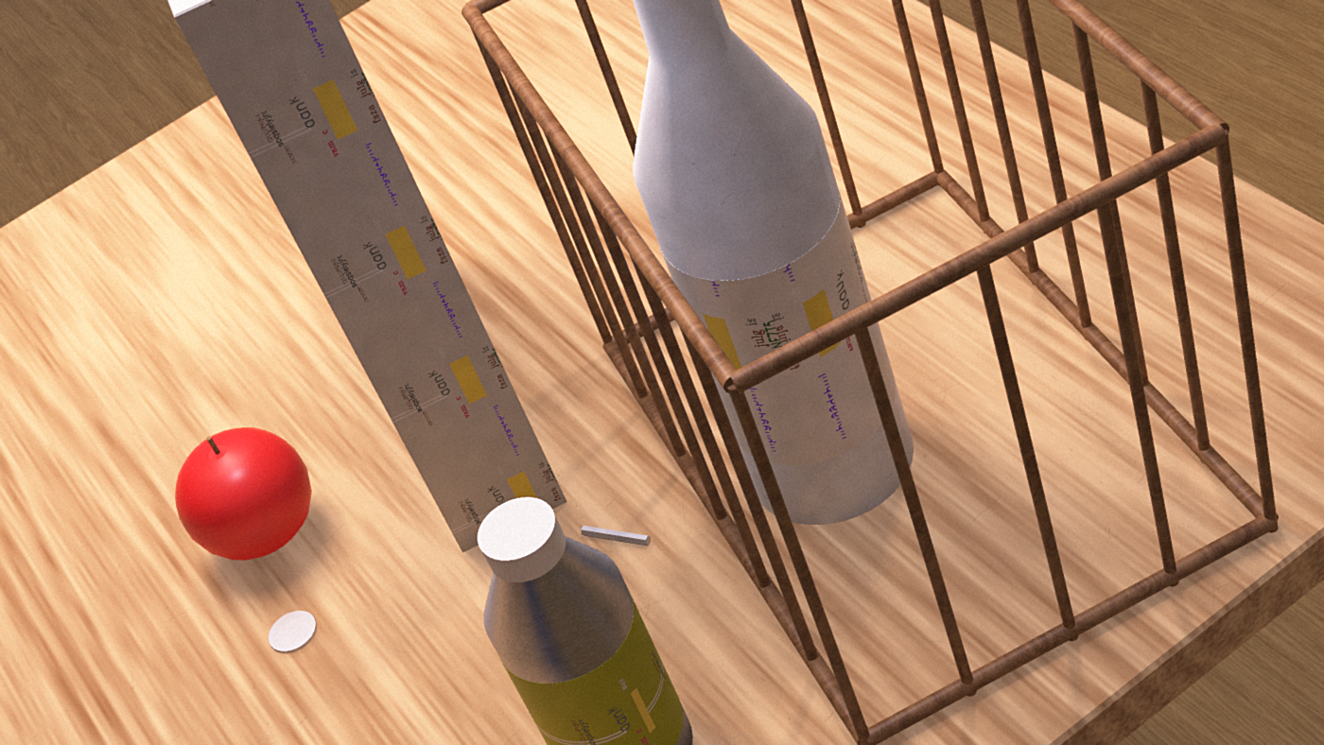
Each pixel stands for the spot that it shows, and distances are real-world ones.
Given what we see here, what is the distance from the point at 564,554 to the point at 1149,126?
0.266 meters

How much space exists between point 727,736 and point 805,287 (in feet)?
0.613

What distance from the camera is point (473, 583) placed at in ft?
3.161

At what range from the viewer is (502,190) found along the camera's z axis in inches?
45.97

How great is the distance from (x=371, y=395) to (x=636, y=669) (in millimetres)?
316

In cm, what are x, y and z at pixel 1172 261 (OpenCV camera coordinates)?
(19.7, -4.3, 81.3)

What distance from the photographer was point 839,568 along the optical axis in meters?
0.909

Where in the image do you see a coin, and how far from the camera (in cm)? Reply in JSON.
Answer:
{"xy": [292, 632], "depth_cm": 97.1}

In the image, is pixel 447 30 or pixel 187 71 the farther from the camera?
pixel 187 71

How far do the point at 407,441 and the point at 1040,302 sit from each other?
303 millimetres

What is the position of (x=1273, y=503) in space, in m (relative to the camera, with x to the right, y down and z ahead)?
(0.245, 0.053, 0.846)

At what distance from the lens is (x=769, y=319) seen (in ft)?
2.764

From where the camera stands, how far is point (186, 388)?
112.3 centimetres

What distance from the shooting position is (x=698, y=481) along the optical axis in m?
0.957

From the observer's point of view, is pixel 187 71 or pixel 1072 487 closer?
pixel 1072 487

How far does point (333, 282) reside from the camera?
86.4 cm

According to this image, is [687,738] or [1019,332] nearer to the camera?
[687,738]

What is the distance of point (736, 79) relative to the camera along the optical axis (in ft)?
2.592
